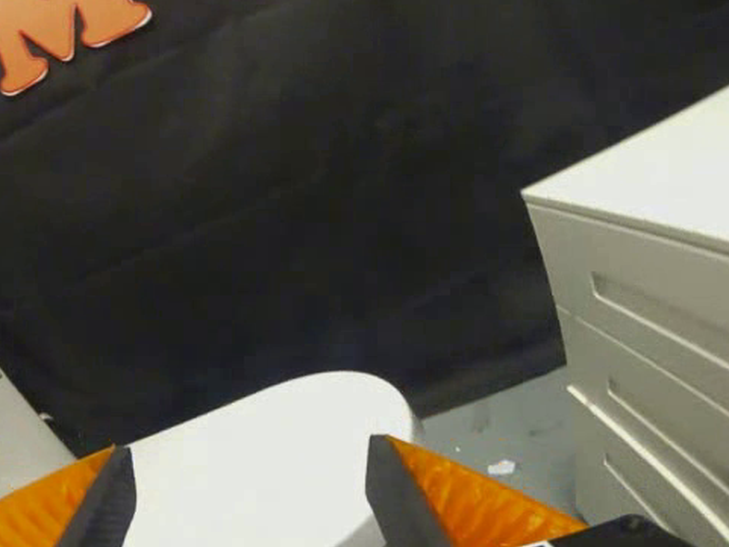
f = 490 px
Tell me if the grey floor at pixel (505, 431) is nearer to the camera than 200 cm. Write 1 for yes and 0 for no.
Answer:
1
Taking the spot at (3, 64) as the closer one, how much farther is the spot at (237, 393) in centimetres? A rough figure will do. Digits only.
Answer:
45
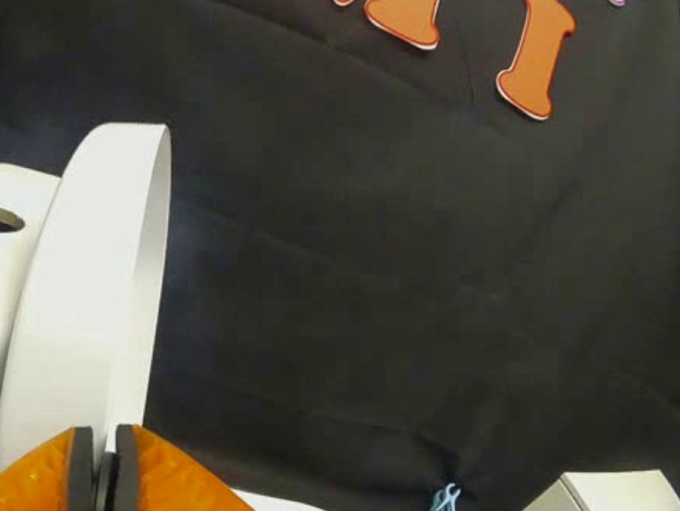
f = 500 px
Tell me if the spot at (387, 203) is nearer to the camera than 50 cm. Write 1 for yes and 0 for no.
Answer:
0
